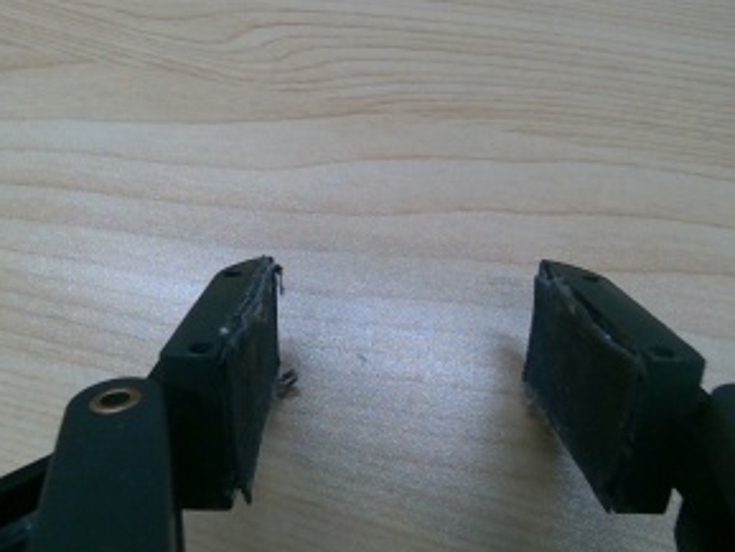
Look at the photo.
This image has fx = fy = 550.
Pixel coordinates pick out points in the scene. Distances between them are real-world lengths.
The distance of the point at 85,293 from the point at 176,174 is about 3.5 centimeters.
The distance of the point at 171,357 from the point at 1,342 is about 6.7 centimeters.
The distance of the point at 690,217 from the point at 222,535 is about 12.0 centimeters.
Seen from the camera, the point at 690,217 lies at a depth of 12.8 centimeters.
The camera is separated from the point at 1,342 by 10.9 centimeters.
As far as I can tell, the point at 176,174 is 13.2 centimeters from the camera.
